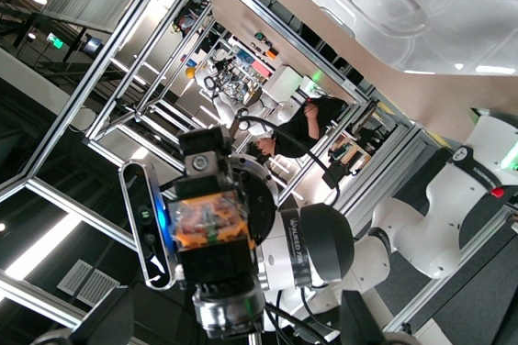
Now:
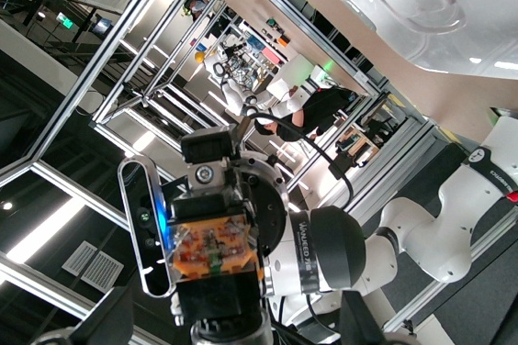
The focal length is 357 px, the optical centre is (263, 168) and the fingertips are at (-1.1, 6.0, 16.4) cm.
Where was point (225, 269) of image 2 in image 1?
[220, 238]
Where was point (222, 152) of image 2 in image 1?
[215, 144]
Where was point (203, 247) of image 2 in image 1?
[201, 220]
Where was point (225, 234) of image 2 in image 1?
[219, 208]
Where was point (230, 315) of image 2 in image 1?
[227, 278]
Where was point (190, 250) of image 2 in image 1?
[190, 224]
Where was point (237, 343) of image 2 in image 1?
[233, 302]
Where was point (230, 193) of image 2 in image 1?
[223, 178]
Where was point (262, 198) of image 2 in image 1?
[252, 190]
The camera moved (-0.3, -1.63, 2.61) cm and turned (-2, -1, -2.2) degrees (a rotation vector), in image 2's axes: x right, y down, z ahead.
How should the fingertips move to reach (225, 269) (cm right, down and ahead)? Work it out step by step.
In image 1: (220, 238)
Lens distortion: small
Corrected for the turn = (220, 238) rotated by (2, 1, 2.2) degrees = (224, 223)
Disparity in y = 223 - 269 = -46 px
Pixels from centre = 223 - 168 = 55 px
Depth = (focal length * move down - pixels from centre * move ahead) / disparity = (357 * (-1.63) - 55 * 2.61) / (-46) = (-581.91 - 143.55) / (-46) = -725.46 / (-46) = 15.8 cm
Right of the camera = (x - centre x) * depth / focal length = (225 - 263) * 15.8 / 357 = -1.7 cm
Down from the camera = (y - centre y) * depth / focal length = (269 - 168) * 15.8 / 357 = 4.5 cm
From the fingertips = (right, down, depth) - fingertips = (-1.7, 4.5, 15.8) - (-1.1, 6.0, 16.4) = (-0.6, -1.5, -0.6) cm
Would the fingertips close on that exact spot? maybe
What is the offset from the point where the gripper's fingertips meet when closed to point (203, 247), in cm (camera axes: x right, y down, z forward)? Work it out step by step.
In image 1: (201, 220)
Lens distortion: small
Corrected for the turn = (201, 220) rotated by (2, 1, 2.2) degrees = (206, 205)
Disparity in y = 205 - 247 = -42 px
Pixels from centre = 205 - 168 = 37 px
Depth = (focal length * move down - pixels from centre * move ahead) / disparity = (357 * (-1.63) - 37 * 2.61) / (-42) = (-581.91 - 96.57) / (-42) = -678.48 / (-42) = 16.2 cm
Right of the camera = (x - centre x) * depth / focal length = (203 - 263) * 16.2 / 357 = -2.7 cm
Down from the camera = (y - centre y) * depth / focal length = (247 - 168) * 16.2 / 357 = 3.6 cm
From the fingertips = (right, down, depth) - fingertips = (-2.7, 3.6, 16.2) - (-1.1, 6.0, 16.4) = (-1.6, -2.4, -0.2) cm
Would the fingertips close on that exact spot? no
